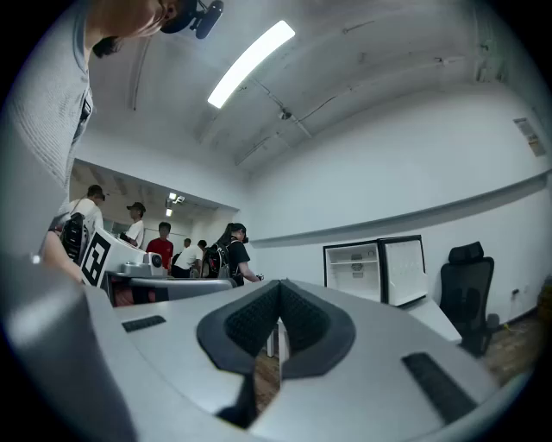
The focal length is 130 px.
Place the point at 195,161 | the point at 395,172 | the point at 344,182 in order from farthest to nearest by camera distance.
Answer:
1. the point at 195,161
2. the point at 344,182
3. the point at 395,172

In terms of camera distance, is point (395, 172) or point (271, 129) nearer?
point (395, 172)

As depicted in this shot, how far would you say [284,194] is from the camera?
86.47 inches

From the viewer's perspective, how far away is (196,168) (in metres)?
2.097

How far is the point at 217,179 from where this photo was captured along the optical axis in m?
2.404

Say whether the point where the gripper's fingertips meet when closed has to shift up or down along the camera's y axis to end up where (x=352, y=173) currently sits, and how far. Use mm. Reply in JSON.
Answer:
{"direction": "up", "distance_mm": 622}

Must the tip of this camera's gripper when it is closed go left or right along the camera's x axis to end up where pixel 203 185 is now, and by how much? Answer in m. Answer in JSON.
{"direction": "left", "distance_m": 1.368}

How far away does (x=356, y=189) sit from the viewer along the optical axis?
1394 mm

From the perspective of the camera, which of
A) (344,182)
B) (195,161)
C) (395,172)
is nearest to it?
(395,172)

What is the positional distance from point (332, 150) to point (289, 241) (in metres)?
1.525

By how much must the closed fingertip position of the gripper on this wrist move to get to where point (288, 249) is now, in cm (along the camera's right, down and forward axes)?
(16.2, 43.1, 192.8)

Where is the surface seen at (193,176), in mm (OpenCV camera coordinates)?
(-1526, -754, 2043)

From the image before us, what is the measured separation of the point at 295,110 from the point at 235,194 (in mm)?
1916

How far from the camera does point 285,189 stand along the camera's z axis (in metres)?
2.205

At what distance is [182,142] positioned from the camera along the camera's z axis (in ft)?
6.287

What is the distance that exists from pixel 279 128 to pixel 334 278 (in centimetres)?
223.7

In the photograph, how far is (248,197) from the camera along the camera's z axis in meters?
2.924

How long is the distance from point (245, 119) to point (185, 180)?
4.851 ft

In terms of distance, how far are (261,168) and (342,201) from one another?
2.007 m

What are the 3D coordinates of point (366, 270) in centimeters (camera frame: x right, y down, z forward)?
(70.8, 41.8, 89.2)

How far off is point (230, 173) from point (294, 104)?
1.816 metres

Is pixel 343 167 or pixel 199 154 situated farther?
pixel 199 154

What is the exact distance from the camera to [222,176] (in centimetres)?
248.7

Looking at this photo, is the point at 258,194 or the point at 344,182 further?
the point at 258,194

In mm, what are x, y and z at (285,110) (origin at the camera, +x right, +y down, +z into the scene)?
(82, -1412, 1413)

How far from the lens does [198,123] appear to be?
1.877 metres

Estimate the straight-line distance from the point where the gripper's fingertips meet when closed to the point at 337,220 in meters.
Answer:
1.565
